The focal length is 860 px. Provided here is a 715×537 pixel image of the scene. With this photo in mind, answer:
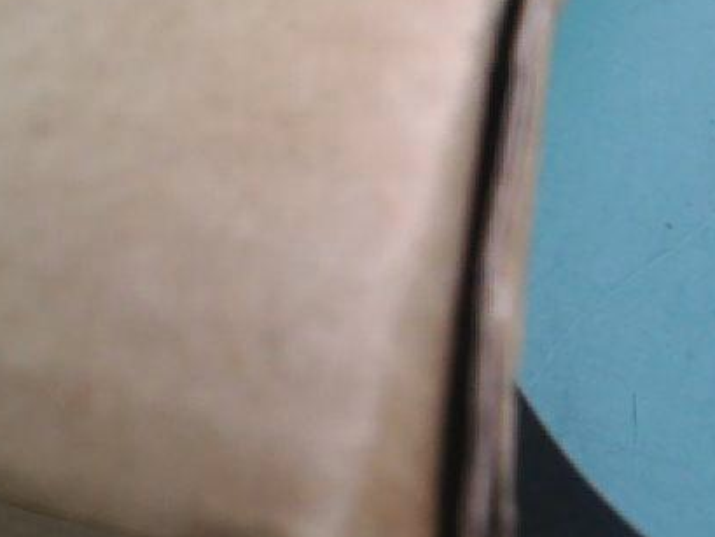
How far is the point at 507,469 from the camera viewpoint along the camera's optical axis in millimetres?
89

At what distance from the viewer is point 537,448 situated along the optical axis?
9.4 cm

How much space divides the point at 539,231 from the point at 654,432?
62mm

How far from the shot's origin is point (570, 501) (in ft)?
0.27

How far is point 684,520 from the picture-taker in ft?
0.71

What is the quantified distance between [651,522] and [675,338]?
0.05 meters

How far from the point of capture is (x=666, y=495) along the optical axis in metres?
0.22

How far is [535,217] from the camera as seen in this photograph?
245 millimetres

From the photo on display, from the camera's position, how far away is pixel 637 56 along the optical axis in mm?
261

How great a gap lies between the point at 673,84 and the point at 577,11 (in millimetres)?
39

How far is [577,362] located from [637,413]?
0.02m

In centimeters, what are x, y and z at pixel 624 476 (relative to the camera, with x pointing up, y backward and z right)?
(-5.2, -22.0, 6.7)

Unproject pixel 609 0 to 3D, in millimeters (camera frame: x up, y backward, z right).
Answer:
(86, -268, 81)

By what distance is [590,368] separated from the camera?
0.753 feet

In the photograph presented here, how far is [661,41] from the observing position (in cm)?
26.3

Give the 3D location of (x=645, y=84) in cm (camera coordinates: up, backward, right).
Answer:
(5.7, -25.8, 8.9)
